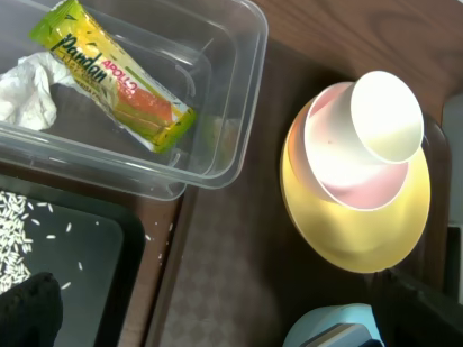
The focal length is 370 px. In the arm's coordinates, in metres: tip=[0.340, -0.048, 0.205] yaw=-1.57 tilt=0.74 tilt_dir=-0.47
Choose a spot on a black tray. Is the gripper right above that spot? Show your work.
Black tray: at (93, 252)
Where the gripper would land: (110, 250)
Gap right in the picture ≈ -0.012 m
Gap up in the picture ≈ -0.001 m
Picture right, in the arm's axes = (cos(yaw), sin(yaw)) = (cos(-1.57), sin(-1.57)) = (0.001, -1.000)
Picture up, in the arm's axes = (-sin(yaw), cos(yaw)) = (1.000, 0.001)
Move = gap right × picture right + gap up × picture up = -0.012 × (0.001, -1.000) + (-0.001) × (1.000, 0.001) = (-0.001, 0.012) m
Target = tip + move = (0.340, -0.048) + (-0.001, 0.012) = (0.339, -0.036) m
Distance to move = √((-0.001)² + 0.012²) = 0.012 m
Lined up (within 0.02 m)? 0.012 < 0.02, so yes
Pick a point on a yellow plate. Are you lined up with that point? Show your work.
Yellow plate: at (357, 240)
Where the gripper would land: (110, 250)
Gap right in the picture ≈ 0.243 m
Gap up in the picture ≈ 0.007 m
Picture right, in the arm's axes = (cos(yaw), sin(yaw)) = (cos(-1.57), sin(-1.57)) = (0.001, -1.000)
Picture up, in the arm's axes = (-sin(yaw), cos(yaw)) = (1.000, 0.001)
Move = gap right × picture right + gap up × picture up = 0.243 × (0.001, -1.000) + 0.007 × (1.000, 0.001) = (0.007, -0.243) m
Target = tip + move = (0.340, -0.048) + (0.007, -0.243) = (0.347, -0.291) m
Distance to move = √(0.007² + (-0.243)²) = 0.243 m
Lined up (within 0.02 m)? 0.243 ≥ 0.02, so no
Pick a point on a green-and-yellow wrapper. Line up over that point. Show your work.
Green-and-yellow wrapper: at (112, 74)
Where the gripper would land: (110, 250)
Gap right in the picture ≈ -0.009 m
Gap up in the picture ≈ 0.137 m
Picture right, in the arm's axes = (cos(yaw), sin(yaw)) = (cos(-1.57), sin(-1.57)) = (0.001, -1.000)
Picture up, in the arm's axes = (-sin(yaw), cos(yaw)) = (1.000, 0.001)
Move = gap right × picture right + gap up × picture up = -0.009 × (0.001, -1.000) + 0.137 × (1.000, 0.001) = (0.137, 0.009) m
Target = tip + move = (0.340, -0.048) + (0.137, 0.009) = (0.477, -0.039) m
Distance to move = √(0.137² + 0.009²) = 0.137 m
Lined up before the move (within 0.02 m)? 0.137 ≥ 0.02, so no
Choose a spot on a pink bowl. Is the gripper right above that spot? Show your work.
Pink bowl: at (329, 161)
Where the gripper would land: (110, 250)
Gap right in the picture ≈ 0.185 m
Gap up in the picture ≈ 0.079 m
Picture right, in the arm's axes = (cos(yaw), sin(yaw)) = (cos(-1.57), sin(-1.57)) = (0.001, -1.000)
Picture up, in the arm's axes = (-sin(yaw), cos(yaw)) = (1.000, 0.001)
Move = gap right × picture right + gap up × picture up = 0.185 × (0.001, -1.000) + 0.079 × (1.000, 0.001) = (0.079, -0.185) m
Target = tip + move = (0.340, -0.048) + (0.079, -0.185) = (0.419, -0.233) m
Distance to move = √(0.079² + (-0.185)²) = 0.201 m
Lined up (within 0.02 m)? 0.201 ≥ 0.02, so no
